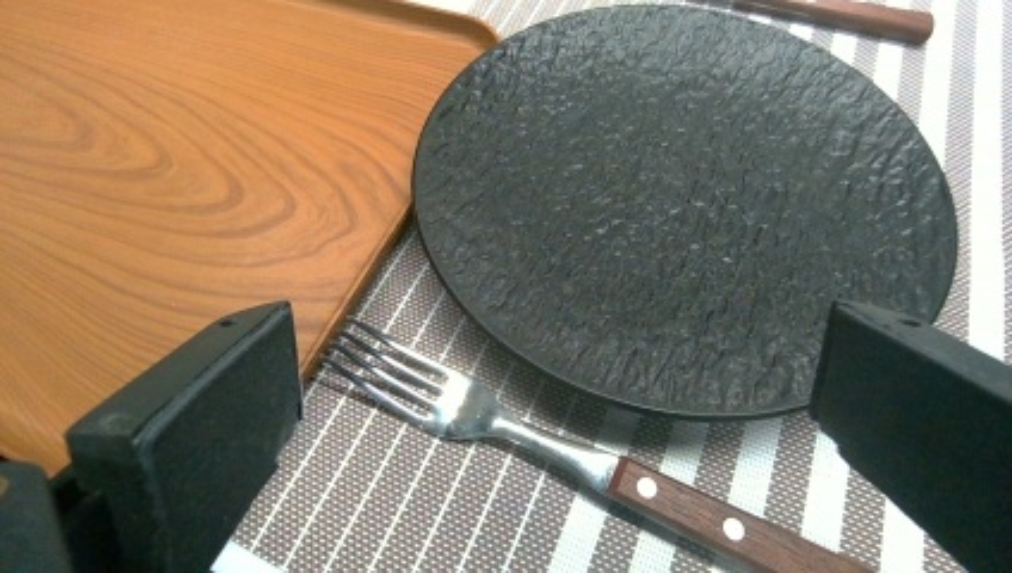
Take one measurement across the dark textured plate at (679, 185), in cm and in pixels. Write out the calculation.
Physical size ≈ 20.6 cm
Edge pixels: (426, 131), (945, 293)
Size in pixels = sqrt((945 - 426)^2 + (293 - 131)^2) = 544 px
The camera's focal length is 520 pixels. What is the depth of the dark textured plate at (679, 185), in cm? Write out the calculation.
Depth = focal length * physical size / size in pixels = 520 * 20.6 / 544 = 19.7 cm
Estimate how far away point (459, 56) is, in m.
0.276
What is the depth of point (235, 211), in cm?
22.9
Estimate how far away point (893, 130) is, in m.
0.217
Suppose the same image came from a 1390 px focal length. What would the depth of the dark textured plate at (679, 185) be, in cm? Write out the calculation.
Depth = focal length * physical size / size in pixels = 1390 * 20.6 / 544 = 52.6 cm
